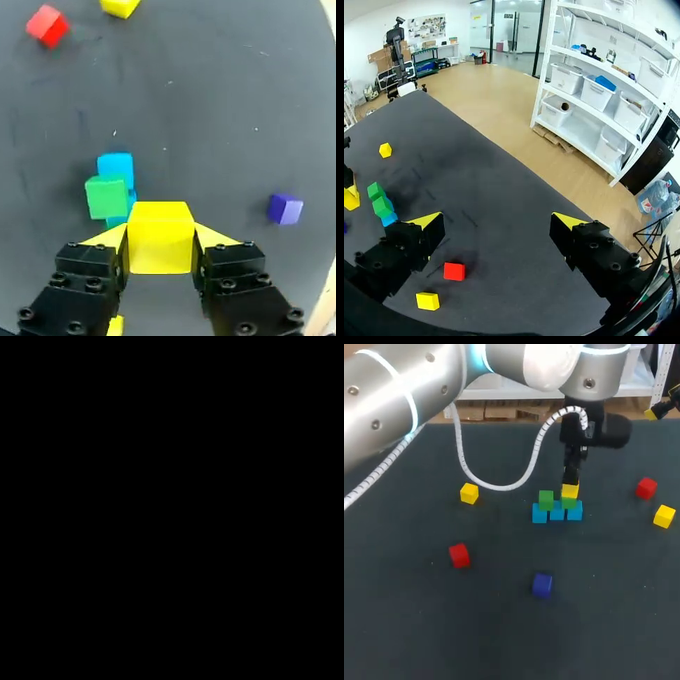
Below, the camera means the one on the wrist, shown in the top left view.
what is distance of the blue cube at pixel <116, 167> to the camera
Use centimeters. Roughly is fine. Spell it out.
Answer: nineteen centimetres
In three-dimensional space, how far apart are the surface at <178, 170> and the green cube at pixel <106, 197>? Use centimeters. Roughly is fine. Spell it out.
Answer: nine centimetres
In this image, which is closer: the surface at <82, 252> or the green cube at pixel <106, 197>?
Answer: the surface at <82, 252>
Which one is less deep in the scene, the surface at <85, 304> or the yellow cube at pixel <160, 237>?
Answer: the surface at <85, 304>
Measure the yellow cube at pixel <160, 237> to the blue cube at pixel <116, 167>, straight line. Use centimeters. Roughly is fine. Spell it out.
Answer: ten centimetres
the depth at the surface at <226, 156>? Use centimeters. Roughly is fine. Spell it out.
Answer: twenty-three centimetres
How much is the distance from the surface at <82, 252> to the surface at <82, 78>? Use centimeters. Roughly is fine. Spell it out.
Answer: eighteen centimetres
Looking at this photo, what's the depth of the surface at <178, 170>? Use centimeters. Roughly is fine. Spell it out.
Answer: twenty-two centimetres
